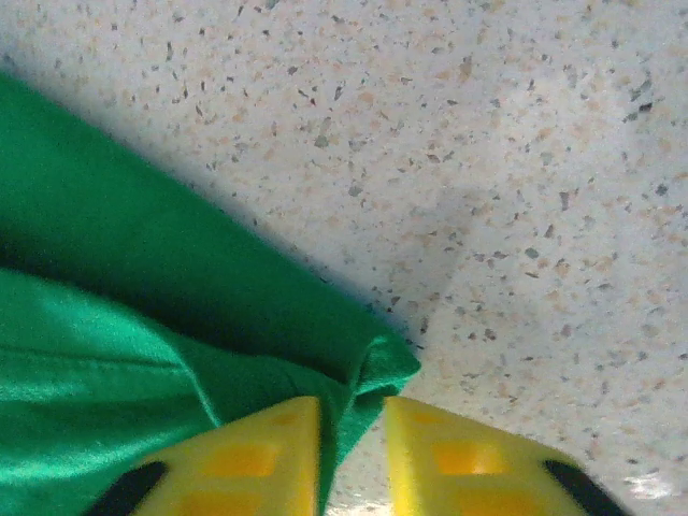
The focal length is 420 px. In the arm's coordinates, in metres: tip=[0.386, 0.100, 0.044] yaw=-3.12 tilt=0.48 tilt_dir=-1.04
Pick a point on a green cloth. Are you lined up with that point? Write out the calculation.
Green cloth: pixel (156, 325)
Where the gripper would land: (373, 383)
Offset right in the image ≈ -0.066 m
Offset up in the image ≈ 0.014 m
Image right, in the arm's axes = (cos(yaw), sin(yaw)) = (cos(-3.12), sin(-3.12)) = (-1.000, -0.022)
Image up, in the arm's axes = (-sin(yaw), cos(yaw)) = (0.022, -1.000)
Move = offset right * image right + offset up * image up = -0.066 * (-1.000, -0.022) + 0.014 * (0.022, -1.000) = (0.066, -0.013) m
Target = tip + move = (0.386, 0.100) + (0.066, -0.013) = (0.452, 0.087) m
Distance to move = sqrt(0.066^2 + (-0.013)^2) = 0.067 m
Lined up (within 0.02 m)? 0.067 >= 0.02, so no
